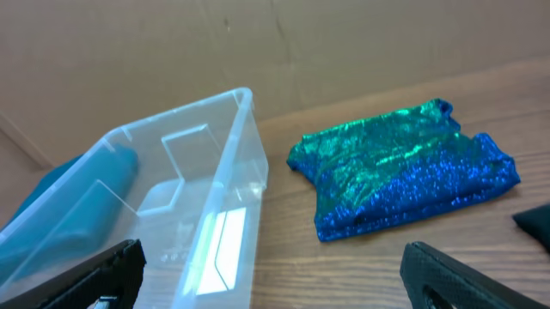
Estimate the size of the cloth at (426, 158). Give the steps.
True span: about 19.8 cm
Edge pixels: (317, 189), (492, 141)
Span in pixels = sqrt((492 - 317)^2 + (189 - 141)^2) = 181 px
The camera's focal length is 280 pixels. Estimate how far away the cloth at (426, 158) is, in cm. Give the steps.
Depth = focal length * true span / span in pixels = 280 * 19.8 / 181 = 30.6 cm
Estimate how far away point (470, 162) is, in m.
0.29
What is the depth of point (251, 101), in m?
0.40
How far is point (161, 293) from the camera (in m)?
0.34
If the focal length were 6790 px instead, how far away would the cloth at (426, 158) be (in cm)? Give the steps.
Depth = focal length * true span / span in pixels = 6790 * 19.8 / 181 = 742.8 cm
